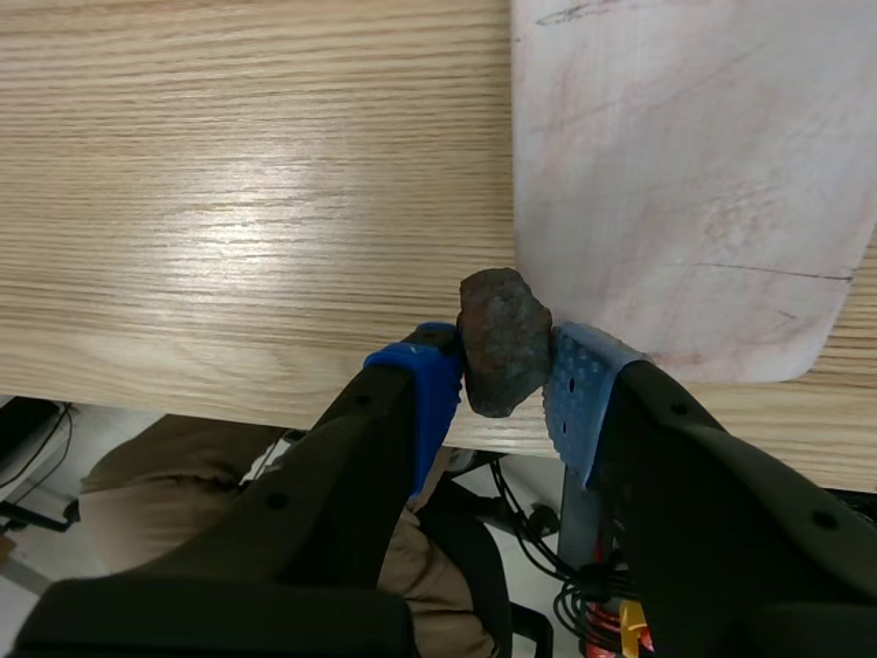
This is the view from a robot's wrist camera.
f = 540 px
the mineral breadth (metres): 0.022
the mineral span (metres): 0.034
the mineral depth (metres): 0.126
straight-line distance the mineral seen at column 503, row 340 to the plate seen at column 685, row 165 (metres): 0.053
